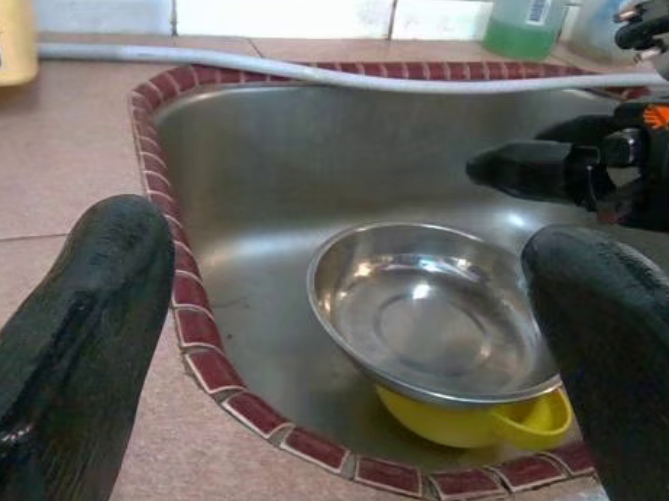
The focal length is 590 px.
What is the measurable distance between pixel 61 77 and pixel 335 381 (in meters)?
0.26

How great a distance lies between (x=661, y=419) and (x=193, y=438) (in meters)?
0.12

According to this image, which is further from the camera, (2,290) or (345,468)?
(2,290)

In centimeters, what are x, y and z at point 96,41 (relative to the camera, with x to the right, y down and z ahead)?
(-17.2, -15.1, 40.4)

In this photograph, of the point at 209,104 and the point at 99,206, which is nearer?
the point at 99,206

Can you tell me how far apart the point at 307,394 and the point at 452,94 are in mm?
258

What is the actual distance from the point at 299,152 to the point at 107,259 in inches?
14.70

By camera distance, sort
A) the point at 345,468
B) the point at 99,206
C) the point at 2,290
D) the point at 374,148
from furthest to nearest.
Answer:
the point at 374,148 → the point at 2,290 → the point at 345,468 → the point at 99,206

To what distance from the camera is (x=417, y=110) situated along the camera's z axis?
1.502 feet

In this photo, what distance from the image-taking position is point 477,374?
0.35 metres

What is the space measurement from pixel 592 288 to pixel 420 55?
0.45 m

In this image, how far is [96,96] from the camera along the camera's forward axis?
331mm

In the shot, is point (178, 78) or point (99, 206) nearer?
point (99, 206)

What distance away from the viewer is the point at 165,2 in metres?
0.43

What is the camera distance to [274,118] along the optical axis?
1.380ft

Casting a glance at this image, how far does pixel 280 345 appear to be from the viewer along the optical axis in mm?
399

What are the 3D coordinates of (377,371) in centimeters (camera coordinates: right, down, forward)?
(2.3, 6.5, 31.4)

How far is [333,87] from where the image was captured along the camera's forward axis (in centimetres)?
42.4

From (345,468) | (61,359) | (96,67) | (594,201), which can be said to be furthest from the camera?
(96,67)

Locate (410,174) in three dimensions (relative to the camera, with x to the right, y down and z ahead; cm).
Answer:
(6.4, -6.5, 49.3)

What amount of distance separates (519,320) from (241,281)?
0.649ft

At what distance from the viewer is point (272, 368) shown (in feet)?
1.25

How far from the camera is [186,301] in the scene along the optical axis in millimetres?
200
